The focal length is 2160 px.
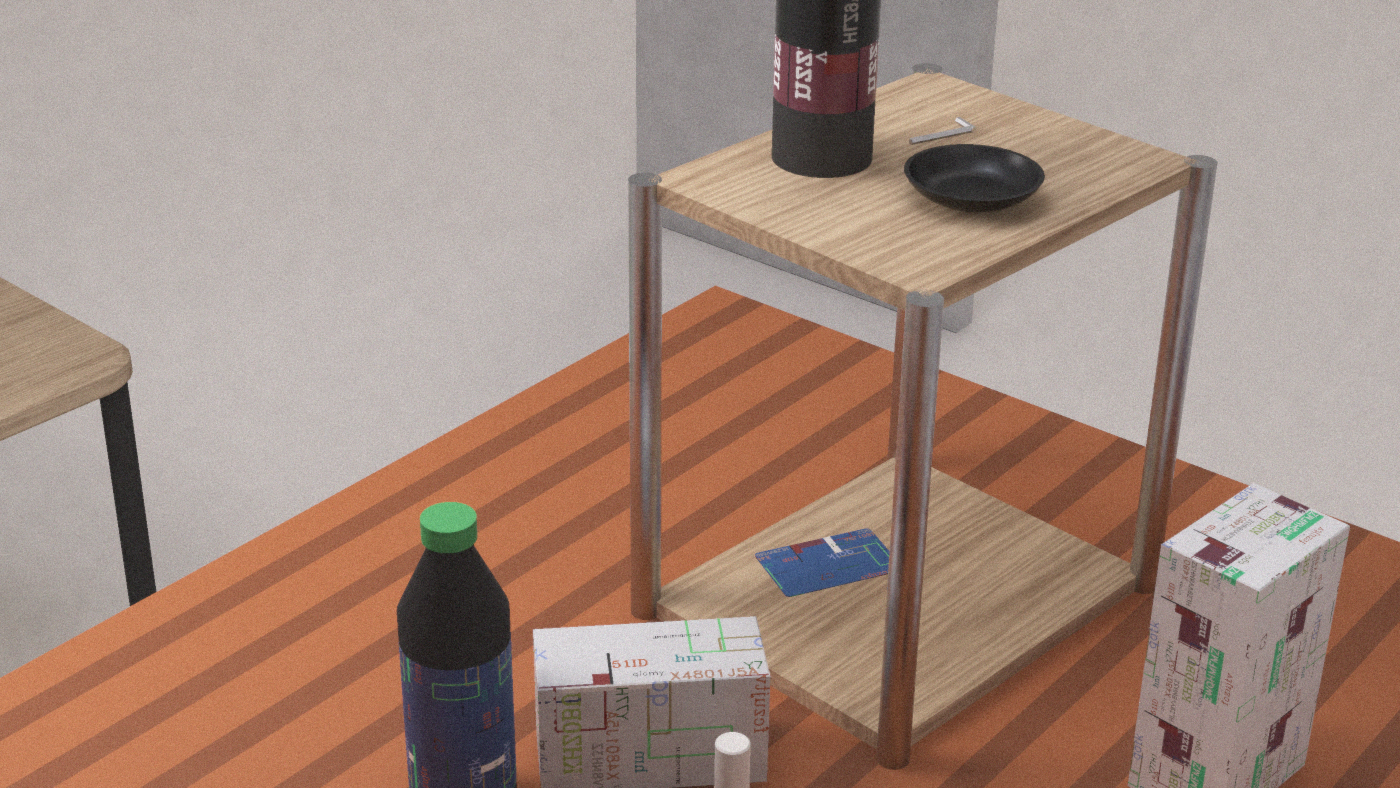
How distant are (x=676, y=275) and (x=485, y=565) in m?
2.10

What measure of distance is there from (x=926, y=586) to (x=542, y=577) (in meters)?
0.25

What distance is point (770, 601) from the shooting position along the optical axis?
4.576ft

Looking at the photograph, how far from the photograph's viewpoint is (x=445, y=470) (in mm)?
1553

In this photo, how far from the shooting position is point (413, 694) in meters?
1.18

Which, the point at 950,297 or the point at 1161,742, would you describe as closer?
the point at 950,297

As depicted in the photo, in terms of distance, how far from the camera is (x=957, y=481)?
1525mm

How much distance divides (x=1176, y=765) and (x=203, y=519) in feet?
5.51

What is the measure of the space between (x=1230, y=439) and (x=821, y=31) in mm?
1770

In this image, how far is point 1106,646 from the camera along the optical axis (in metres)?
1.38

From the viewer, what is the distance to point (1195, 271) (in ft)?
4.30

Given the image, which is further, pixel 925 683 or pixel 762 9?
pixel 762 9

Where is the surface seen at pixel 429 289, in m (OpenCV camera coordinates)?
(-0.401, -0.155, 3.199)

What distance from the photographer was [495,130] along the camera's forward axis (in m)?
3.73

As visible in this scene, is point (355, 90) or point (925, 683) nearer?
point (925, 683)

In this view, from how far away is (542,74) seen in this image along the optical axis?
12.988 feet

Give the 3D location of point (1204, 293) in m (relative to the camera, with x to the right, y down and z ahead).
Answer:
(0.751, -0.150, 3.215)
